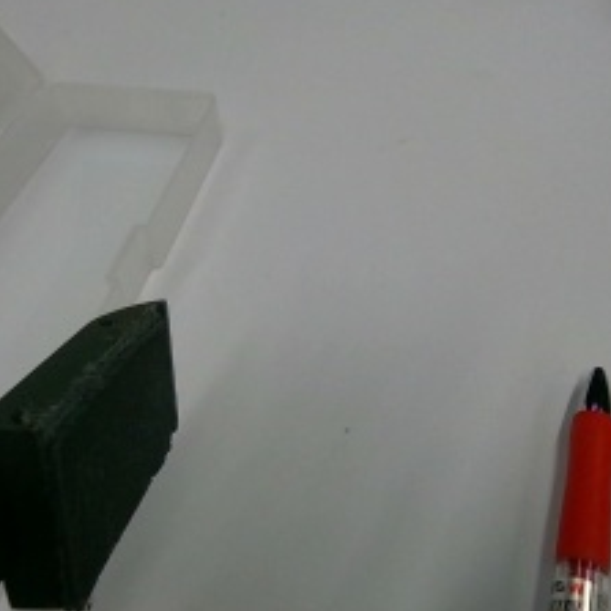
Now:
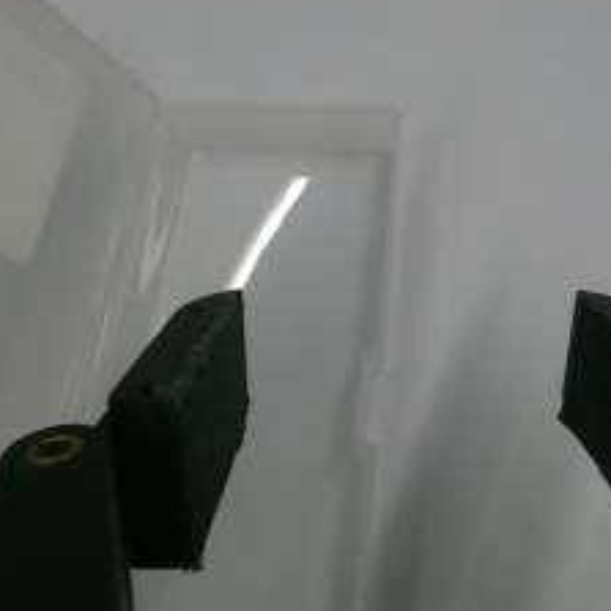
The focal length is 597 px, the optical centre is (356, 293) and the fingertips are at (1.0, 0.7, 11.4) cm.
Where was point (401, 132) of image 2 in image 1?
[216, 122]
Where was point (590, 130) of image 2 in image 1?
[364, 131]
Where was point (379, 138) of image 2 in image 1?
[198, 124]
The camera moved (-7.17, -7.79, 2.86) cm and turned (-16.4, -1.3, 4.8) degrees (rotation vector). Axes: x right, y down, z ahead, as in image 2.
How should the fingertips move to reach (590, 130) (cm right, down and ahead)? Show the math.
Same point in image 1: (364, 131)
Lens distortion: small
Corrected for the turn = (364, 131) rotated by (16.4, 1.3, -4.8) degrees = (356, -75)
Disparity in x = 356 - 590 = -234 px
Pixels from centre = 356 - 356 = 0 px
Depth = (focal length * move right - pixels from centre * move ahead) / disparity = (597 * (-7.17) - 0 * 2.86) / (-234) = (-4280.49 - 0) / (-234) = -4280.49 / (-234) = 18.3 cm
Right of the camera = (x - centre x) * depth / focal length = (590 - 356) * 18.3 / 597 = 7.2 cm
Down from the camera = (y - centre y) * depth / focal length = (130 - 293) * 18.3 / 597 = -5.0 cm
From the fingertips = (right, down, depth) - fingertips = (7.2, -5.0, 18.3) - (1.0, 0.7, 11.4) = (6.2, -5.7, 6.9) cm
If I closed now, would that point be between the fingertips? no
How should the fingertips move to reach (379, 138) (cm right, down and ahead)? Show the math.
Same point in image 1: (198, 124)
Lens distortion: small
Corrected for the turn = (198, 124) rotated by (16.4, 1.3, -4.8) degrees = (170, -65)
Disparity in x = 170 - 379 = -209 px
Pixels from centre = 170 - 356 = -186 px
Depth = (focal length * move right - pixels from centre * move ahead) / disparity = (597 * (-7.17) - (-186) * 2.86) / (-209) = (-4280.49 - (-531.96)) / (-209) = -3748.53 / (-209) = 17.9 cm
Right of the camera = (x - centre x) * depth / focal length = (379 - 356) * 17.9 / 597 = 0.7 cm
Down from the camera = (y - centre y) * depth / focal length = (138 - 293) * 17.9 / 597 = -4.6 cm
From the fingertips = (right, down, depth) - fingertips = (0.7, -4.6, 17.9) - (1.0, 0.7, 11.4) = (-0.3, -5.3, 6.5) cm
If I closed now, would that point be between the fingertips? no
